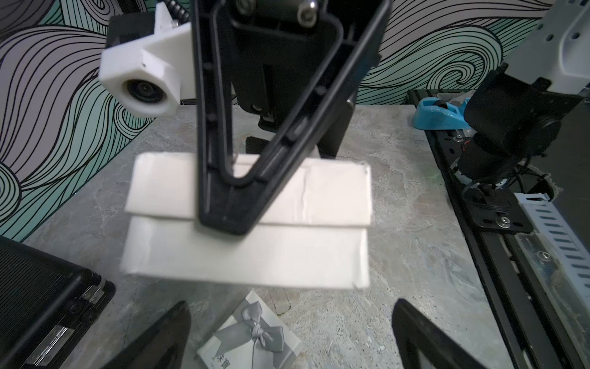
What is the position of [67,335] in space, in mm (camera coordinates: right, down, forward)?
(-251, 155, 230)

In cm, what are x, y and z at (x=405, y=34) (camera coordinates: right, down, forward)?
(27.1, -34.2, 49.0)

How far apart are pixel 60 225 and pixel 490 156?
714 millimetres

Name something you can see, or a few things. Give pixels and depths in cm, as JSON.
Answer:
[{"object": "white box", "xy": [246, 255], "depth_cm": 5.8}, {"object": "bow boxes", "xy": [252, 335], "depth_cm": 20.2}]

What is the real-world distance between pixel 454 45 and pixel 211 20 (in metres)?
0.66

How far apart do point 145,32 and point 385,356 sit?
0.32 metres

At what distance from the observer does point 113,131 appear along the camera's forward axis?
0.54m

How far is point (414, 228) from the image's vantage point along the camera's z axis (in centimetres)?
30.5

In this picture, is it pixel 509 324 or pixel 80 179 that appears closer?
pixel 509 324

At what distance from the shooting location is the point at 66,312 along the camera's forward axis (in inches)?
8.99

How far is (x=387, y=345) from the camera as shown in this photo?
0.721ft

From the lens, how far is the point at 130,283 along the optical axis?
0.29 metres

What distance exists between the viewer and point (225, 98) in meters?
0.06

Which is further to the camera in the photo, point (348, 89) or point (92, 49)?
point (92, 49)

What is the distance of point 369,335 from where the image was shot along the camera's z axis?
0.743 feet

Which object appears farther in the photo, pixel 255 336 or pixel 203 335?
pixel 203 335

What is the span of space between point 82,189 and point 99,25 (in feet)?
1.20

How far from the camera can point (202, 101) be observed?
2.38 inches
